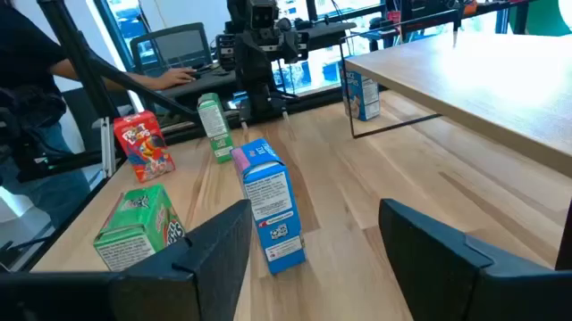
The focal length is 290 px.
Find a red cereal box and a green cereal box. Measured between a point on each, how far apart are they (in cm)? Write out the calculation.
Red cereal box: at (136, 127), depth ~ 54.5 cm
Green cereal box: at (213, 119), depth ~ 54.2 cm
Gap across the image ~ 14.8 cm
Depth gap = 54.5 - 54.2 = 0.3 cm
Distance = sqrt(gap across the image**2 + depth gap**2) = sqrt(14.8**2 + 0.3**2) = 14.8 cm
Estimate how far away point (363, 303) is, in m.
0.256
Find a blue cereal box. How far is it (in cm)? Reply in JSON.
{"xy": [362, 106], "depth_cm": 59.0}
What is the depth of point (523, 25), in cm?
267.9
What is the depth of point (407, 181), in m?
0.398
